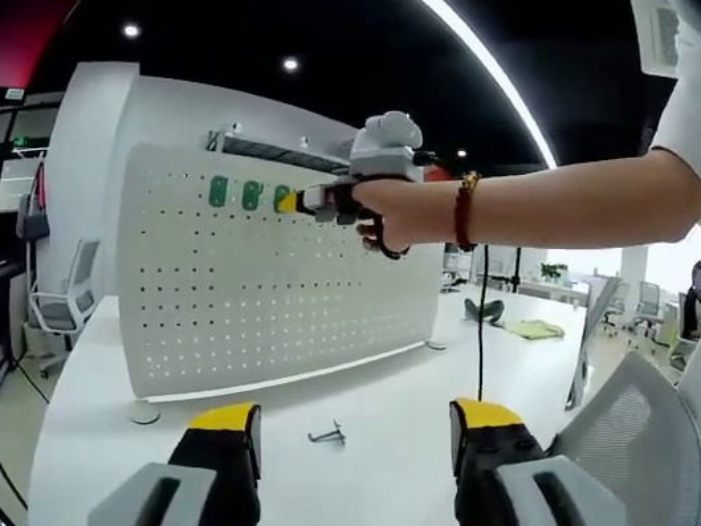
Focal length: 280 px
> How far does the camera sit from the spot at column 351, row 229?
Its depth is about 51.6 cm.
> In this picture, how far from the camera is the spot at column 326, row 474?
It's about 25.2 cm away.
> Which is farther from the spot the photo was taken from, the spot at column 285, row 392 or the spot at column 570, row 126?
Probably the spot at column 570, row 126.
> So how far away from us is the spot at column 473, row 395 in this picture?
I'd say 45.1 cm.
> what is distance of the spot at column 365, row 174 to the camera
The camera is 28.4 cm from the spot at column 365, row 174.
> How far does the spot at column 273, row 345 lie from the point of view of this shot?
That's 44.2 cm.
